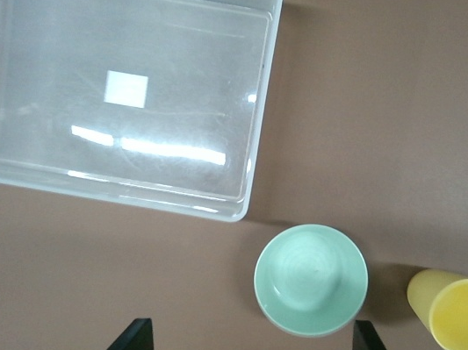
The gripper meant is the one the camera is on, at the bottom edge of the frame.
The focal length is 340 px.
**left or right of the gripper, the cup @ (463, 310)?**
right

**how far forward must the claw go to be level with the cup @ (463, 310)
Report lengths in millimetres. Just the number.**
203

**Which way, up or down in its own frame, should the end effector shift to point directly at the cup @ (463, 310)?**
down

